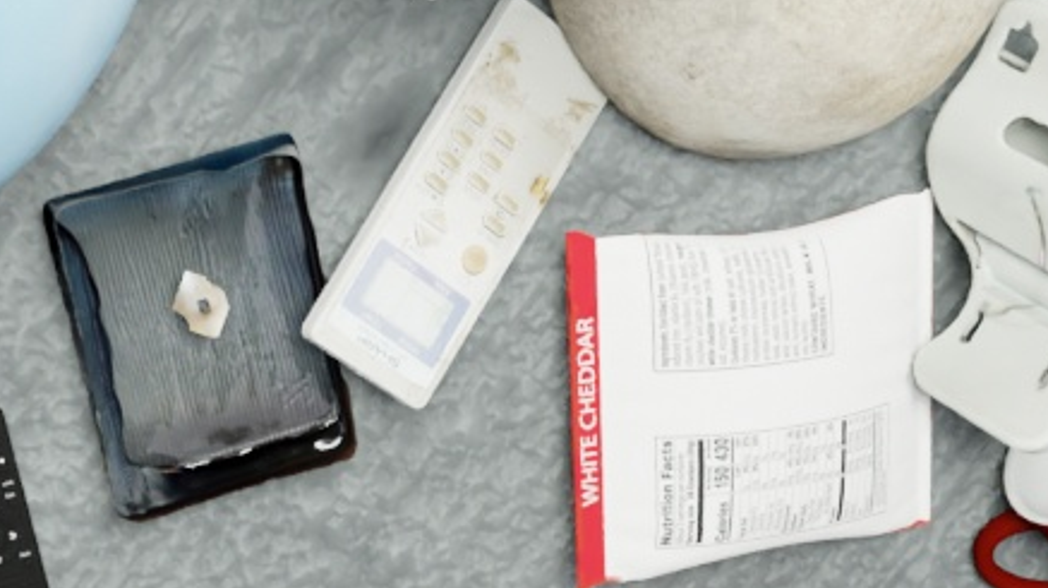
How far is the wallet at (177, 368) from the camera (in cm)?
73.9
